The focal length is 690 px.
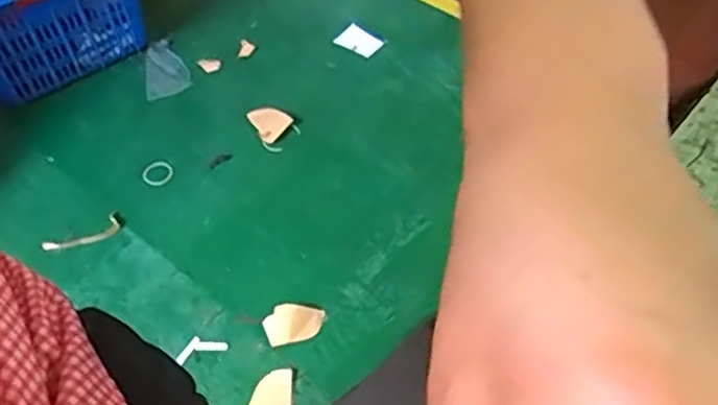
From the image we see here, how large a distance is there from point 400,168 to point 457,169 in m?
0.11

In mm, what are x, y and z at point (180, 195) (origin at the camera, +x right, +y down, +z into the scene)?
(-335, -13, 1295)

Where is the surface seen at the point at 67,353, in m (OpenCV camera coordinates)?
(-0.139, 0.072, 0.328)

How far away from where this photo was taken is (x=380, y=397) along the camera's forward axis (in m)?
0.19

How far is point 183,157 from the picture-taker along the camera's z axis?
1358 mm

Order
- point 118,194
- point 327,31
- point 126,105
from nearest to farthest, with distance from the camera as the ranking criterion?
point 118,194
point 126,105
point 327,31

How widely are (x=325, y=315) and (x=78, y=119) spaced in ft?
2.27

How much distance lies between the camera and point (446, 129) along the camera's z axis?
1.37 meters

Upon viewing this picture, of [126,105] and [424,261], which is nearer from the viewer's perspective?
[424,261]

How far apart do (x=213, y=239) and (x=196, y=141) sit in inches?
10.38

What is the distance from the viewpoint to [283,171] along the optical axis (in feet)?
4.42

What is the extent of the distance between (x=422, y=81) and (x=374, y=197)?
1.090 ft

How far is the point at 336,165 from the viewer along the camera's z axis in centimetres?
135.6

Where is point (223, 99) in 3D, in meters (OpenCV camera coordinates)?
(-0.287, -0.218, 1.466)

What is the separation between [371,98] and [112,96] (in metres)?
0.55

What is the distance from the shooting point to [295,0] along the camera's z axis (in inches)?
67.15

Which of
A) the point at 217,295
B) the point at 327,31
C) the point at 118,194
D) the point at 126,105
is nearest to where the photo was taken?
the point at 217,295

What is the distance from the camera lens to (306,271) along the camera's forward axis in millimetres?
1170

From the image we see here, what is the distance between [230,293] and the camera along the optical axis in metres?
1.15

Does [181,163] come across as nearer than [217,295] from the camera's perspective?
No

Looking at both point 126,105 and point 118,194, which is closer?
point 118,194

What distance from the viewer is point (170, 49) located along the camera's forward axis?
5.144 ft

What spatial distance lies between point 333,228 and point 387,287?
0.17m
